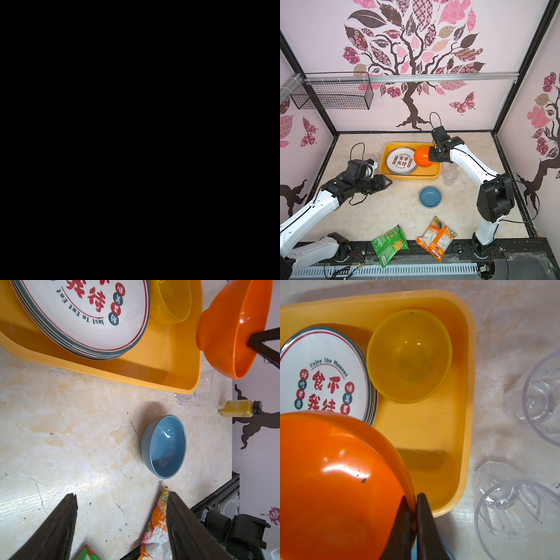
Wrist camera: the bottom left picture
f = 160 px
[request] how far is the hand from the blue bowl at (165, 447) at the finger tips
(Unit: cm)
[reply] 27.9 cm
